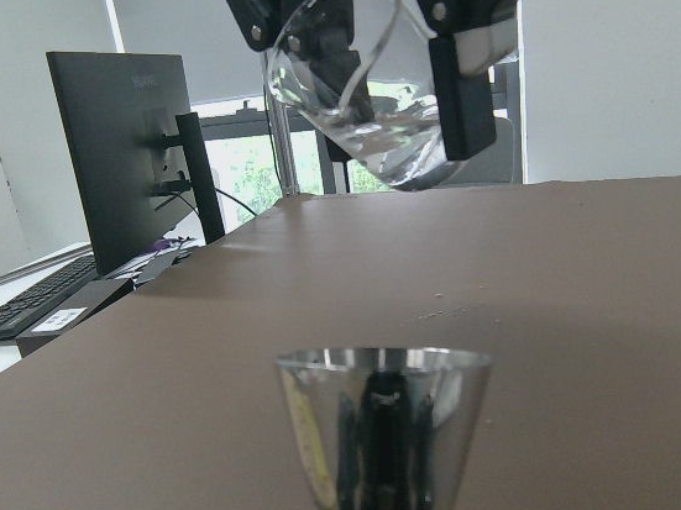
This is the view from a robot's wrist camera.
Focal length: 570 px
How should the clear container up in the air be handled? Grip it gently but securely and tilt it slowly, since it looks smooth and breakable and seems to hold clear liquid.
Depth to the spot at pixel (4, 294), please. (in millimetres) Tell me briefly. Depth: 1265 millimetres.
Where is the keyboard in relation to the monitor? The keyboard is next to the monitor, on the left side of the view.
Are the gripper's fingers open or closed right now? Partly open, around a clear container
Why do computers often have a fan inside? A fan moves air over the hot parts to keep them from overheating.
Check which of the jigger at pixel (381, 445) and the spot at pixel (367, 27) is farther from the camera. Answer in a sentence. The spot at pixel (367, 27) is further away.
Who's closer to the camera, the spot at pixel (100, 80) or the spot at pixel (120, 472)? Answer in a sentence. That's the spot at pixel (120, 472).
